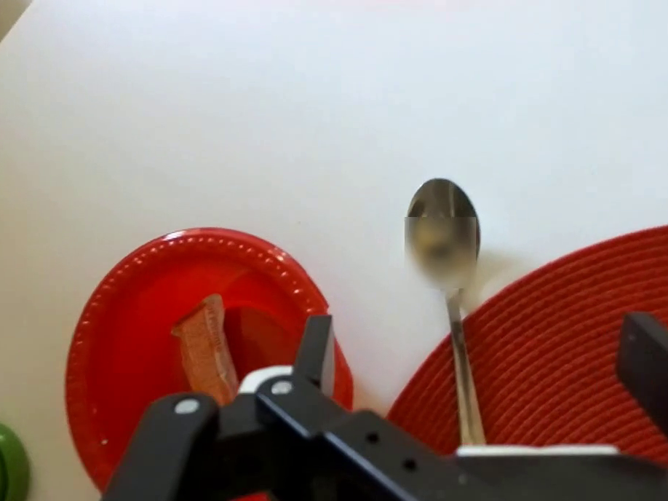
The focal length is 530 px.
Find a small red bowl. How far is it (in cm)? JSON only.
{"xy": [122, 342], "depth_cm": 27.9}
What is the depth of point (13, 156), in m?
0.344
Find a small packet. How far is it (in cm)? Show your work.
Pixel: (208, 349)
Edges: (181, 356), (228, 347)
Size in pixels = √((228 − 181)² + (356 − 347)²) = 48 px
Physical size ≈ 2.5 cm
Depth = focal length × physical size ÷ size in pixels = 530 × 2.5 ÷ 48 = 27.6 cm
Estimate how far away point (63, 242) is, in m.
0.331
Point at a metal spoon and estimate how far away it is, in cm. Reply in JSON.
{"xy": [468, 379], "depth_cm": 26.0}
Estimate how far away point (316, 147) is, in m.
0.298
